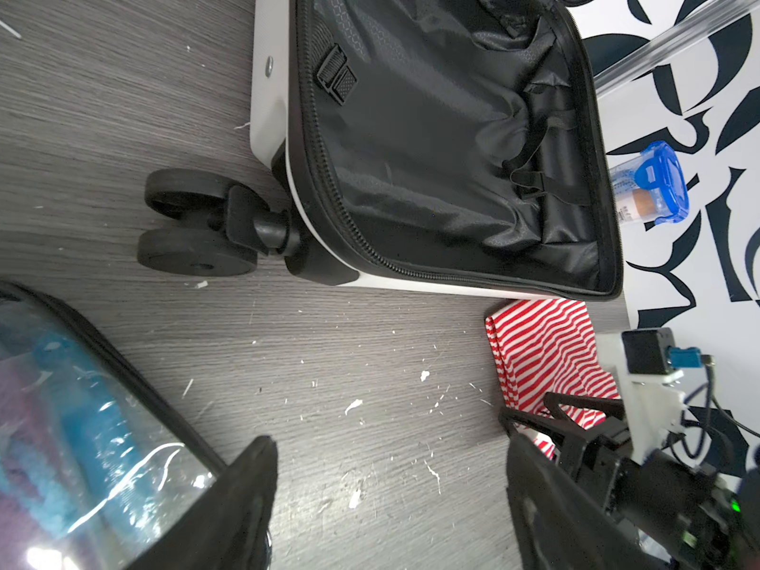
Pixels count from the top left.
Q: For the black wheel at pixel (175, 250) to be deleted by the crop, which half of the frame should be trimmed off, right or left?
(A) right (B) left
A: (B) left
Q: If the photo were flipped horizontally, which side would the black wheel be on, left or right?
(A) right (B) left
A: (A) right
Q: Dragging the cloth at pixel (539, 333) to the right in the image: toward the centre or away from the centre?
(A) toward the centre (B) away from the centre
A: (B) away from the centre
